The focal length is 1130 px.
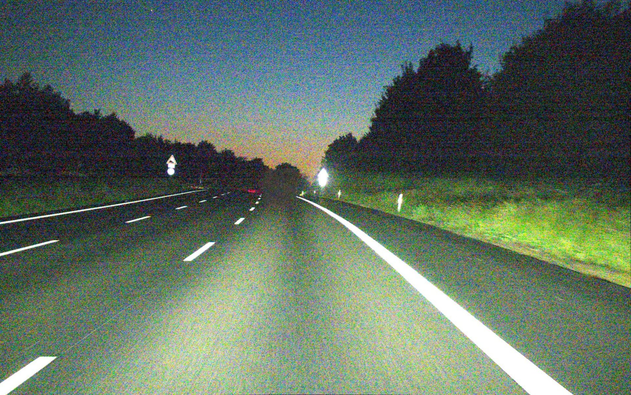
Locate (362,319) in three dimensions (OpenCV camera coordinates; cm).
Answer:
(54, 139, 1253)

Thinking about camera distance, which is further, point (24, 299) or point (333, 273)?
point (333, 273)

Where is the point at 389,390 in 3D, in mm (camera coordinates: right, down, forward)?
(557, 1428, 8231)

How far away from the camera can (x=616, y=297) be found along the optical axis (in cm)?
1496

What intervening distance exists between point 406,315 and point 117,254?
10683 mm

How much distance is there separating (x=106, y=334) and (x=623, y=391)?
5.14m

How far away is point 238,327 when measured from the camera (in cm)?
1165

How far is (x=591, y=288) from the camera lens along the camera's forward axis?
16263 millimetres

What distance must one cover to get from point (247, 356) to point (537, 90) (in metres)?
37.3

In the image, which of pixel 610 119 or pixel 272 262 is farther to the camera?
pixel 610 119

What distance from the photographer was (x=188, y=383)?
8451mm

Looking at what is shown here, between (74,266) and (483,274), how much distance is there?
689 cm

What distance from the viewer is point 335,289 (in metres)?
15.7

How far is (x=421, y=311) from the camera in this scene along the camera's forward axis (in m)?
13.4

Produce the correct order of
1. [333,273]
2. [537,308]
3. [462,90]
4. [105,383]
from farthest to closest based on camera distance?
1. [462,90]
2. [333,273]
3. [537,308]
4. [105,383]

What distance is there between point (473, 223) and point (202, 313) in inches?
986

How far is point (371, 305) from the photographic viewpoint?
545 inches

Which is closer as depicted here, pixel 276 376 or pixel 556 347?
pixel 276 376

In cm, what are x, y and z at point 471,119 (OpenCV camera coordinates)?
(1035, -481, 7358)

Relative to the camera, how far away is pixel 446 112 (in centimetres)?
7821

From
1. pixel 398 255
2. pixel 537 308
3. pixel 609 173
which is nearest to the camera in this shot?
pixel 537 308

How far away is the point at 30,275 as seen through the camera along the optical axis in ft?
57.6

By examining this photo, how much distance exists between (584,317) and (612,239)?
33.0 feet
